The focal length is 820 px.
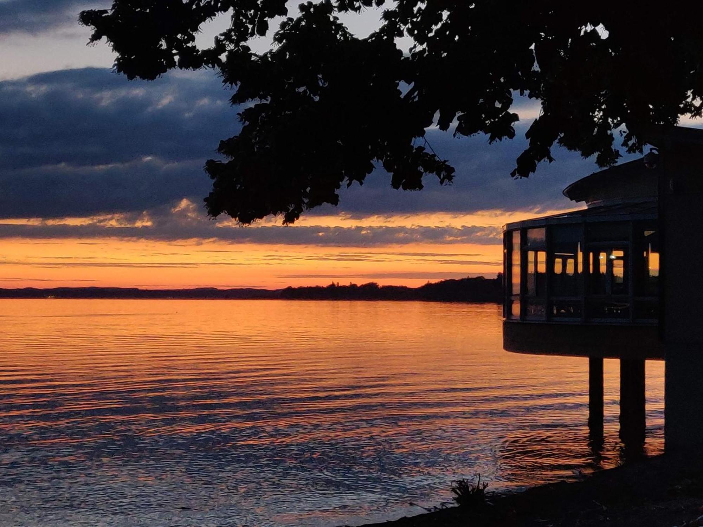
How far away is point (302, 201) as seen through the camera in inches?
569

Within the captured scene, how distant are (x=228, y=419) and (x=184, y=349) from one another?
4283 cm

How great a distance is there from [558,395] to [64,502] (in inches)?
1130

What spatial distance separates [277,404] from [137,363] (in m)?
24.4

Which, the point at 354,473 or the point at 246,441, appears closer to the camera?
the point at 354,473

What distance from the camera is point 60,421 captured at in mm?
31141

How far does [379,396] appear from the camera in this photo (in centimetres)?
4016

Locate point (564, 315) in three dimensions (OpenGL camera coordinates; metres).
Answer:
(5.54, -1.35, -21.28)

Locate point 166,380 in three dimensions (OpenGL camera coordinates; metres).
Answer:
(-10.63, -6.75, -47.03)

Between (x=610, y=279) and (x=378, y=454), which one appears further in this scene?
(x=378, y=454)

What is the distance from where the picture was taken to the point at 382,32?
1488cm

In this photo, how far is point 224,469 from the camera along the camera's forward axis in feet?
72.0

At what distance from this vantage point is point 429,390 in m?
43.1

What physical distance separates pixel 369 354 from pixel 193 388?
28564mm

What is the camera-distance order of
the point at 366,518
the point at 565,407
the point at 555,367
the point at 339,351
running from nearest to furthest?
the point at 366,518 < the point at 565,407 < the point at 555,367 < the point at 339,351

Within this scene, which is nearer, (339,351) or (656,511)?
(656,511)

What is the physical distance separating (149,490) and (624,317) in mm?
12174

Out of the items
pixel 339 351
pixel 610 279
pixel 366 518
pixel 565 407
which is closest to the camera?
pixel 366 518

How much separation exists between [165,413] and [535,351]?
18048 millimetres

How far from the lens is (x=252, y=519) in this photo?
16.4 metres

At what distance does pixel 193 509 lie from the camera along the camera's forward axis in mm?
17219

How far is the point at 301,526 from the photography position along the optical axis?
15656 millimetres

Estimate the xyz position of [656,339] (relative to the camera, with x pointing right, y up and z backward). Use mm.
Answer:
(7331, -1840, -19672)
